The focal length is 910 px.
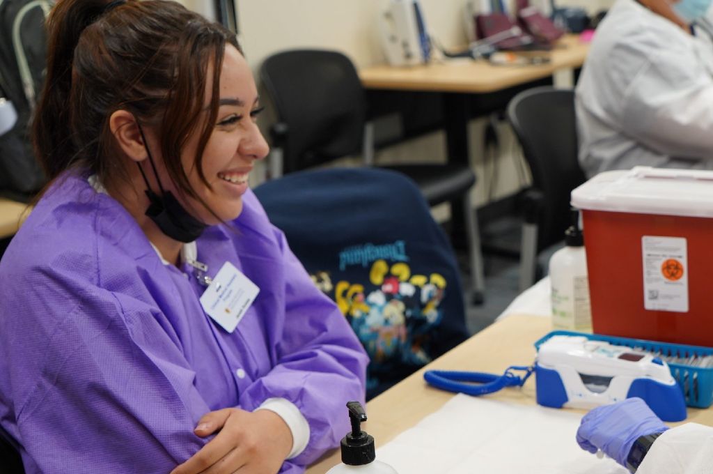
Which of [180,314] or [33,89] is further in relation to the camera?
[33,89]

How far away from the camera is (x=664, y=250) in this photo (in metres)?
1.27

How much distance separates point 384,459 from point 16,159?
1761mm

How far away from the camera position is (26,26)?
2545 mm

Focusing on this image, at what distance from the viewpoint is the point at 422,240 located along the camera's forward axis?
1.93 meters

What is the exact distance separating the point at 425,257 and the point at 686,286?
0.73 meters

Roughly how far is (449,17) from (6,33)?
2509 millimetres

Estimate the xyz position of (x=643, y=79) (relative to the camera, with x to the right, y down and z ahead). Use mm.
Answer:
(814, -445, 2592)

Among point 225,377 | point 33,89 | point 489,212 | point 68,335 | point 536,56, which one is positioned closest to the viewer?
point 68,335

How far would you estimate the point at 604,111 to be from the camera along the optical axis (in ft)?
8.89

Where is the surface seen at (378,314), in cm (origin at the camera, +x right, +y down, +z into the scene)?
(4, 16, 187)

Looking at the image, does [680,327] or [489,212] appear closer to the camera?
[680,327]

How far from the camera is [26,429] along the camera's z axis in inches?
42.0

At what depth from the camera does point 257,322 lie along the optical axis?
1396 mm

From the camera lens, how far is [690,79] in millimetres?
2545

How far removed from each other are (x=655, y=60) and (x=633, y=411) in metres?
1.73

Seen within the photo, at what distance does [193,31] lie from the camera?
124 centimetres

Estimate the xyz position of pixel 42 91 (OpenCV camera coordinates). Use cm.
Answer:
(-46, -21, 133)

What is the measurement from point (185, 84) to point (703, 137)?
69.8 inches

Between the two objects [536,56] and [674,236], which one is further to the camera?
[536,56]

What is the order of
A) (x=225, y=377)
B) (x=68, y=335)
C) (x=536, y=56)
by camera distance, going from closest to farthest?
(x=68, y=335) → (x=225, y=377) → (x=536, y=56)

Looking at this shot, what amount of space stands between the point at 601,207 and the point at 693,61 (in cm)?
151

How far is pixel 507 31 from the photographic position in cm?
432
